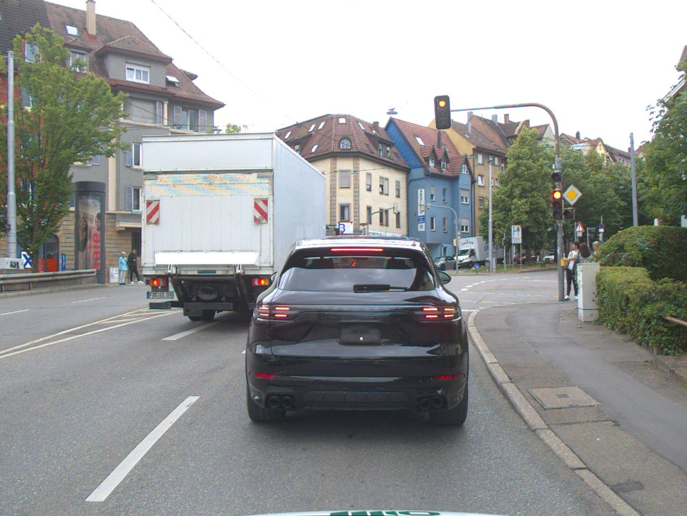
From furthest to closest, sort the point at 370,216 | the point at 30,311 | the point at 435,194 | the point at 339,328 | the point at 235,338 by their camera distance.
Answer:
the point at 435,194 > the point at 370,216 > the point at 30,311 > the point at 235,338 > the point at 339,328

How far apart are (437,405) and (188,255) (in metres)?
8.07

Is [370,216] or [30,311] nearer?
[30,311]

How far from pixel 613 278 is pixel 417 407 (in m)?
6.29

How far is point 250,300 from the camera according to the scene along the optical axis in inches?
515

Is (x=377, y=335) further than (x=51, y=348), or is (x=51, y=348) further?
(x=51, y=348)

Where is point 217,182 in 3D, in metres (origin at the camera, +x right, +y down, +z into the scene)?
(-2.32, -1.32, 12.79)

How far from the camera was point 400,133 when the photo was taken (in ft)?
262

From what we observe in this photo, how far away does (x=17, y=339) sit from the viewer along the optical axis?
473 inches

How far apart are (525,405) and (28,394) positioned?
513cm

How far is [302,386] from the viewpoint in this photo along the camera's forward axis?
554 cm

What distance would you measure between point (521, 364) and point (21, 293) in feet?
71.2

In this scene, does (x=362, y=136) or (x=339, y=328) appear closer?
(x=339, y=328)

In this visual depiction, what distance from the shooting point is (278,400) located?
5.59 metres

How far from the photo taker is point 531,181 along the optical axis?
64258 millimetres

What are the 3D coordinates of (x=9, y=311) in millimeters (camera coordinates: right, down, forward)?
(-8846, 1361, 18416)

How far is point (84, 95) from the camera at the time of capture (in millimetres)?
29304

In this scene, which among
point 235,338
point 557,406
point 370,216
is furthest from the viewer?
point 370,216

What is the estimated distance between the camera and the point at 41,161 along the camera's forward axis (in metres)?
29.6

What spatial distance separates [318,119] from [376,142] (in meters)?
7.57

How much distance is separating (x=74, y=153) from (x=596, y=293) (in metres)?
21.6

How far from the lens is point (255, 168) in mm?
12720

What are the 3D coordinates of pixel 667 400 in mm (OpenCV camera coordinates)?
(3085, 1288, 6584)
